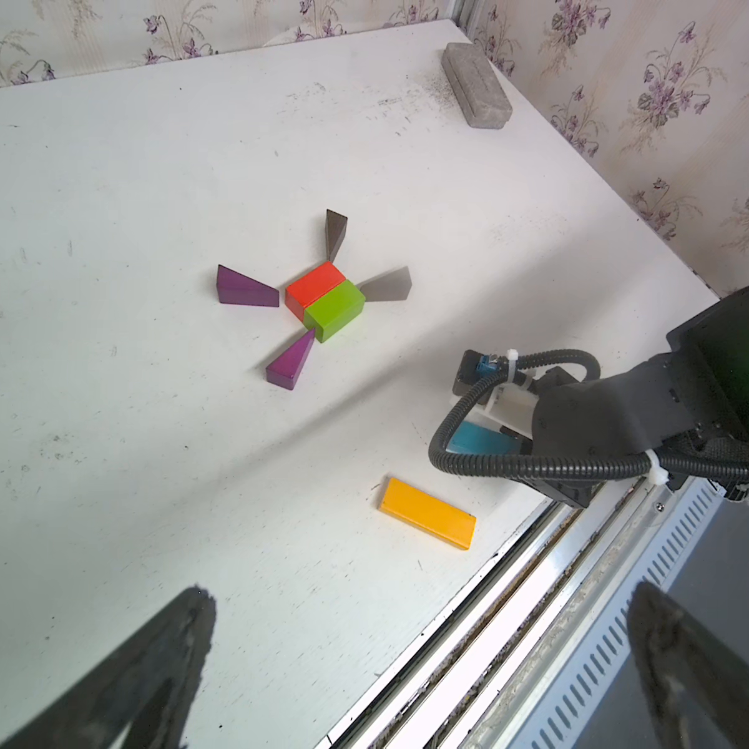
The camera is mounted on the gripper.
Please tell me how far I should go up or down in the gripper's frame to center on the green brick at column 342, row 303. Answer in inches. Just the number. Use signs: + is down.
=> 2.1
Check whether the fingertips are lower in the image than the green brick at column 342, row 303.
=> yes
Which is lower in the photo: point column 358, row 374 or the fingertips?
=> the fingertips
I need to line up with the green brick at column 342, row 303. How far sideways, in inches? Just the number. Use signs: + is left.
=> 3.2
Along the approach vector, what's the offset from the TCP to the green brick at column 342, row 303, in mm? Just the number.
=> 361
